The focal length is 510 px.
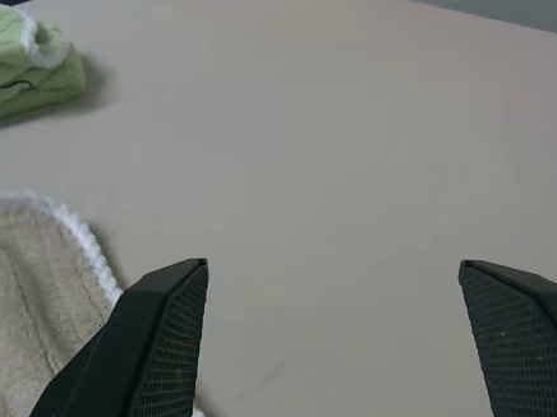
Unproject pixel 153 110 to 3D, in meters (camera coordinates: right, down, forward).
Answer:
(-0.100, -0.079, 0.408)

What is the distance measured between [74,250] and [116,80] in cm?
24.3

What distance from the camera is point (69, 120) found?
16.07 inches

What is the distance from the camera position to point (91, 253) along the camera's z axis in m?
0.265

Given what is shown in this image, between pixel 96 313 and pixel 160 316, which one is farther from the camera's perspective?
pixel 96 313

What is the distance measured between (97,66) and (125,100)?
0.306 feet

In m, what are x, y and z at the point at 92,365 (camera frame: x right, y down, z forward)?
(-0.024, 0.020, 0.065)

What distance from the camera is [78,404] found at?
6.0 cm

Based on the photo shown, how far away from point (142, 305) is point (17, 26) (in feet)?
1.499

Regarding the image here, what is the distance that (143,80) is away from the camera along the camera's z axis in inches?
18.06

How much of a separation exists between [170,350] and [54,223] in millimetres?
242

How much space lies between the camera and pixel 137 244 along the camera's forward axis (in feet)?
0.883

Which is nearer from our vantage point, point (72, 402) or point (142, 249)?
point (72, 402)

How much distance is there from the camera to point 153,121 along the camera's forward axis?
0.392 metres

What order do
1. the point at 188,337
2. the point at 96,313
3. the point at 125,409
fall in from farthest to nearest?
the point at 96,313, the point at 188,337, the point at 125,409

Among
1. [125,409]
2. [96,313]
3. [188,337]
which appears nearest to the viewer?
[125,409]

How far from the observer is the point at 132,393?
0.198 feet

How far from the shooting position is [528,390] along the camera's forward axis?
0.075m

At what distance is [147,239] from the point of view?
27.2 centimetres

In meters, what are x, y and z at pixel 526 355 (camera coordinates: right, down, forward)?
(0.038, 0.022, 0.076)

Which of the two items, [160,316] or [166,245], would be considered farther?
[166,245]
